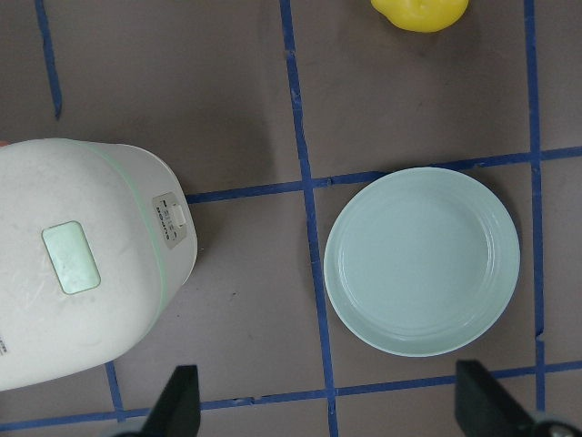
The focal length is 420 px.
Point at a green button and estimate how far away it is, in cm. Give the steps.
Pixel: (65, 240)
Edge pixels: (60, 225), (84, 290)
Span in the image = sqrt((84 - 60)^2 + (290 - 225)^2) = 69 px
True span: about 4.4 cm
Distance from the camera = focal length * true span / span in the image = 420 * 4.4 / 69 = 26.8 cm
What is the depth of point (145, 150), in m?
0.407
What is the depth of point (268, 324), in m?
0.476
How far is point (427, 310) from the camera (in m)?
0.464
